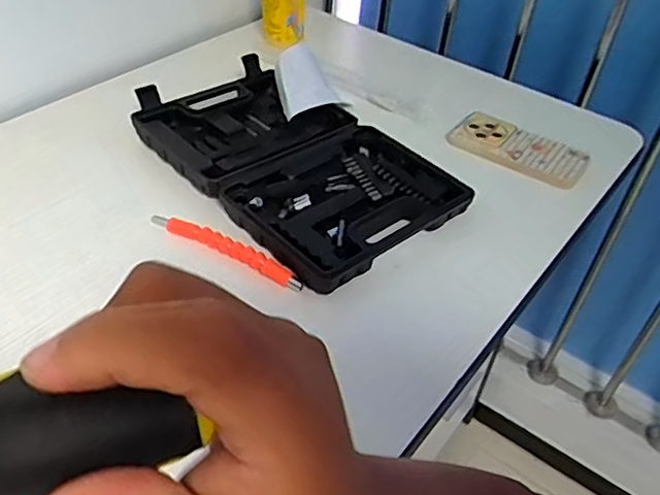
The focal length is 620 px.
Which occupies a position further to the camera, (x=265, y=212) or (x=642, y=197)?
(x=642, y=197)

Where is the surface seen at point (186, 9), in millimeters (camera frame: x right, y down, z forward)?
(-320, -529, 1384)

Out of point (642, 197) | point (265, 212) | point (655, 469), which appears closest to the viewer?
point (265, 212)

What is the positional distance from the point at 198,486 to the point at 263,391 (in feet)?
0.135

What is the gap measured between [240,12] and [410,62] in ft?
1.550

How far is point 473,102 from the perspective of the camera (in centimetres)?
99.2

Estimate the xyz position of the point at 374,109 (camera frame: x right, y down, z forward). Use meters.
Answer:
(0.060, -0.183, 0.827)

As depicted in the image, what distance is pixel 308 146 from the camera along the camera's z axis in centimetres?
68.1

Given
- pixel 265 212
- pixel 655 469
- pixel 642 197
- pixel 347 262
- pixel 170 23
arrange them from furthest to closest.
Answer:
pixel 170 23, pixel 655 469, pixel 642 197, pixel 265 212, pixel 347 262

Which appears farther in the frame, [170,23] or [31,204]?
[170,23]

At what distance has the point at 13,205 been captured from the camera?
620 millimetres

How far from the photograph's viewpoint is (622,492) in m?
1.271

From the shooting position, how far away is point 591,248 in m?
1.031

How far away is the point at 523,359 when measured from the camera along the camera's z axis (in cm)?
135.8

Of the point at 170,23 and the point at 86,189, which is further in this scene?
the point at 170,23

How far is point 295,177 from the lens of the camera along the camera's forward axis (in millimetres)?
654

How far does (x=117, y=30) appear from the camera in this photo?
56.58 inches

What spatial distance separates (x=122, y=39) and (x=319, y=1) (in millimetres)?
545

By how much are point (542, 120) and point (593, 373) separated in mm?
654

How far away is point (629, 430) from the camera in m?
1.245

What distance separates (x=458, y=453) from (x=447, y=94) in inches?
32.16

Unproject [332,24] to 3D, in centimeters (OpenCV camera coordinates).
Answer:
(0.5, -40.5, 112.7)

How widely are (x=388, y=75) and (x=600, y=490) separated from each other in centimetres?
96.0
